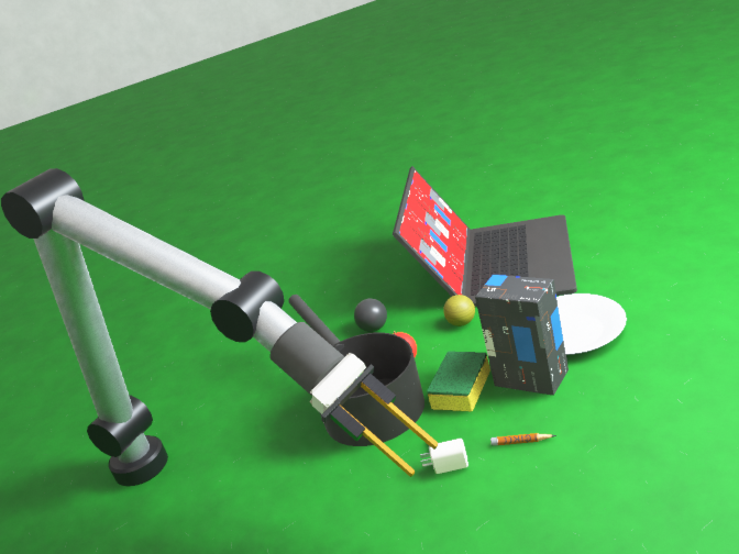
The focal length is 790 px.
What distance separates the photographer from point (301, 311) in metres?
1.39

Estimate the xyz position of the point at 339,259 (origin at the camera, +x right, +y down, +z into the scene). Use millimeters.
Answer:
(-68, -39, 1795)

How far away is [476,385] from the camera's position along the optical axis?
1226 mm

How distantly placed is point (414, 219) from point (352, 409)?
0.47 metres

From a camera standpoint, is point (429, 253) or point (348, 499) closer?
point (348, 499)

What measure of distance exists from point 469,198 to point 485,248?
308 millimetres

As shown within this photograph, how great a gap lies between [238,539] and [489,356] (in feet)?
1.49

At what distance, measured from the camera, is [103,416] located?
1.22 m

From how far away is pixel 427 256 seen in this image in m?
1.46

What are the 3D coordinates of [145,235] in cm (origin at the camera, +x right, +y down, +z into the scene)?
(-28.7, -5.3, 103.7)

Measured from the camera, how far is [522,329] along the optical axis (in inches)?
45.46

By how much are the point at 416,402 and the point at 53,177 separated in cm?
60.2

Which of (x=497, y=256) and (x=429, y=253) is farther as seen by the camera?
(x=497, y=256)

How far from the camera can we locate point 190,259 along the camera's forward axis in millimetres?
1035

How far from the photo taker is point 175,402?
4.756ft

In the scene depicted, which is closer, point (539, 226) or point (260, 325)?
point (260, 325)

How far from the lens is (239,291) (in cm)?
101.9
